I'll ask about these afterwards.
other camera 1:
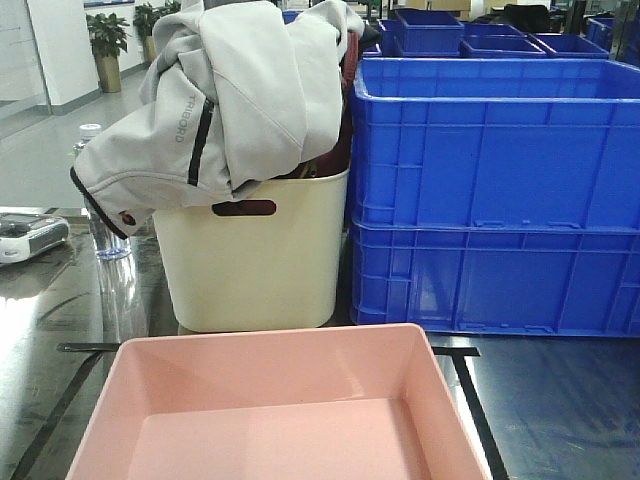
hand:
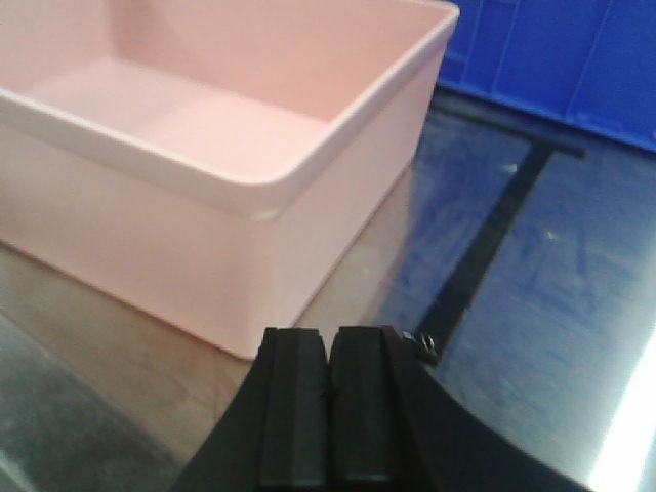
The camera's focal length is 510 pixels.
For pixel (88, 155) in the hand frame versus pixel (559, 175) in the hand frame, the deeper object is pixel (559, 175) in the hand frame.
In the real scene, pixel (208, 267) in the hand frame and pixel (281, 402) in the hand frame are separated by 4.5 inches, point to point.
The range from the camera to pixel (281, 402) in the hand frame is 3.3 inches.
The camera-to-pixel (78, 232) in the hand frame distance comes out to 8.7 inches.
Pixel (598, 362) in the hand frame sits 9.5 inches from the camera.
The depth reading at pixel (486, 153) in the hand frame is 15.4 inches.
